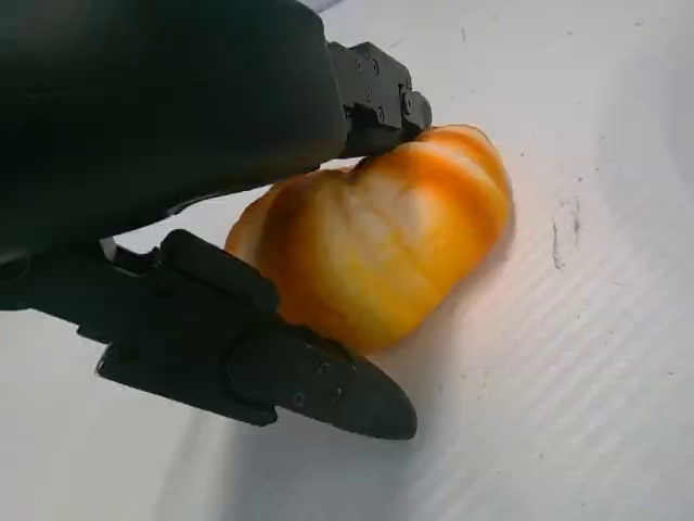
The camera depth at the bread at [381, 251] is 0.124 m.
From where the picture was taken, the point at [328, 256] is about 0.123 m away.
The distance from the camera to the point at [378, 208] is 0.127 m.
Of the pair the point at [131, 465] and the point at [482, 219], the one farther out is the point at [131, 465].
The point at [638, 167] has a depth from the camera of 0.138 m.
